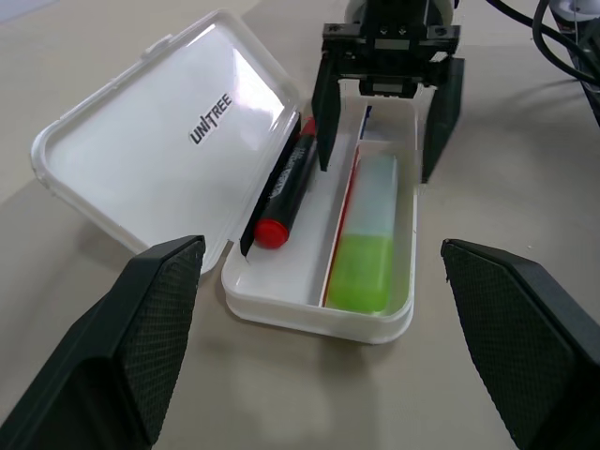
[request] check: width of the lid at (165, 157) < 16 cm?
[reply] Yep
